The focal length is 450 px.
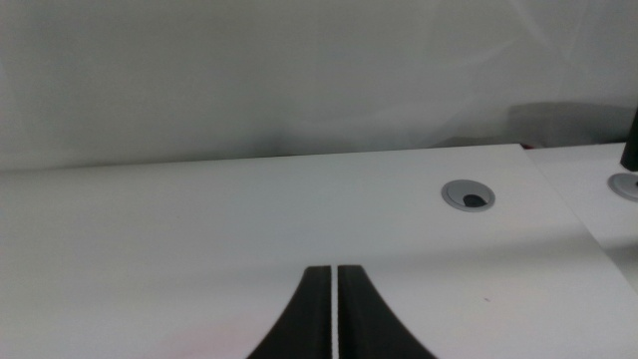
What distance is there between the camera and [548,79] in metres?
0.606

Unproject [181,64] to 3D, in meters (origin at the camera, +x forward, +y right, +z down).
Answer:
(0.509, -0.147, -0.133)

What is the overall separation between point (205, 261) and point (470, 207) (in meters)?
0.281

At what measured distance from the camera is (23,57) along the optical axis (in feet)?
1.561

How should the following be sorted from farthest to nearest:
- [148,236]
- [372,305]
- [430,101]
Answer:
[430,101], [148,236], [372,305]

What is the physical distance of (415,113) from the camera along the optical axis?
0.602 m

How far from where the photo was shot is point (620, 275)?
407 mm

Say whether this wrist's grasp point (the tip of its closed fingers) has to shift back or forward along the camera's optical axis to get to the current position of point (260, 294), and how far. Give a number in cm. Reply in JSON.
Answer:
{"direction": "forward", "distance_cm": 27.8}

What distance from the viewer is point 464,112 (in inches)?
24.23

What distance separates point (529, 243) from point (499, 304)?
3.67 inches

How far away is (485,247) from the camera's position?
43.8 centimetres

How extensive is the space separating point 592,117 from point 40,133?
2.417ft

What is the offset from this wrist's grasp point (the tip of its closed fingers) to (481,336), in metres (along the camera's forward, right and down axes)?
(0.236, 0.126, 0.089)

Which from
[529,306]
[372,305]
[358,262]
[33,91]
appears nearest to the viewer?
[372,305]

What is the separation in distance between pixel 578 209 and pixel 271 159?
1.169 ft

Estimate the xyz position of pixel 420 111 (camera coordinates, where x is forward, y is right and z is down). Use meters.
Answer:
(0.601, 0.144, -0.095)

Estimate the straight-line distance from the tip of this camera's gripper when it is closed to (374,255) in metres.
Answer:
0.320

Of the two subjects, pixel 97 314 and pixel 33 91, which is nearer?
pixel 97 314

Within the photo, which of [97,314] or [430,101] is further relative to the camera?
[430,101]

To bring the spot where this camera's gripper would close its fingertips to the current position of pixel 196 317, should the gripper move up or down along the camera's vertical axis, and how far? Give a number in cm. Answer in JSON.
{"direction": "down", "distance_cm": 8.2}

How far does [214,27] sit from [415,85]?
0.841 ft

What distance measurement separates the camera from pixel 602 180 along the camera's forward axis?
0.538 metres

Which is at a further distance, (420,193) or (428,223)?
(420,193)

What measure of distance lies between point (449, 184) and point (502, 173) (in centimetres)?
7.5

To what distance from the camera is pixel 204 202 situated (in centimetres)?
50.4

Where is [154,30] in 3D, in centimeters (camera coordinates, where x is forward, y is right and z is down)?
(48.2, -16.9, -16.2)

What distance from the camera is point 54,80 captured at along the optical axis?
0.496m
